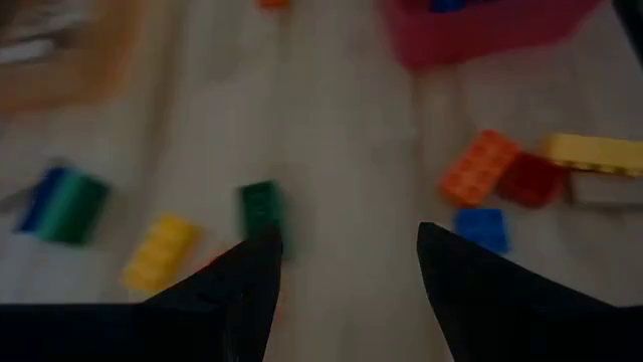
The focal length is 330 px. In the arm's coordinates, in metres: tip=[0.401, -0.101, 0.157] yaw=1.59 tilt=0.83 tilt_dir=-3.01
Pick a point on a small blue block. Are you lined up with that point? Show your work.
Small blue block: at (478, 222)
Where the gripper would land if it went straight down: (363, 301)
Offset right in the picture: about 0.087 m
Offset up in the picture: about 0.049 m
Picture right, in the arm's axes = (cos(yaw), sin(yaw)) = (cos(1.59), sin(1.59)) = (-0.019, 1.000)
Picture up, in the arm's axes = (-sin(yaw), cos(yaw)) = (-1.000, -0.019)
Move = offset right * picture right + offset up * picture up = 0.087 * (-0.019, 1.000) + 0.049 * (-1.000, -0.019) = (-0.051, 0.086) m
Goal = tip + move = (0.401, -0.101) + (-0.051, 0.086) = (0.350, -0.015) m
Distance to move = sqrt((-0.051)^2 + 0.086^2) = 0.100 m
Lined up (within 0.02 m)? 0.100 >= 0.02, so no
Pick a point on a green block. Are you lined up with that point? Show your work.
Green block: at (72, 212)
Where the gripper would land if it went straight down: (363, 301)
Offset right in the picture: about -0.248 m
Offset up in the picture: about 0.075 m
Picture right, in the arm's axes = (cos(yaw), sin(yaw)) = (cos(1.59), sin(1.59)) = (-0.019, 1.000)
Picture up, in the arm's axes = (-sin(yaw), cos(yaw)) = (-1.000, -0.019)
Move = offset right * picture right + offset up * picture up = -0.248 * (-0.019, 1.000) + 0.075 * (-1.000, -0.019) = (-0.070, -0.249) m
Goal = tip + move = (0.401, -0.101) + (-0.070, -0.249) = (0.331, -0.350) m
Distance to move = sqrt((-0.070)^2 + (-0.249)^2) = 0.259 m
Lined up (within 0.02 m)? 0.259 >= 0.02, so no
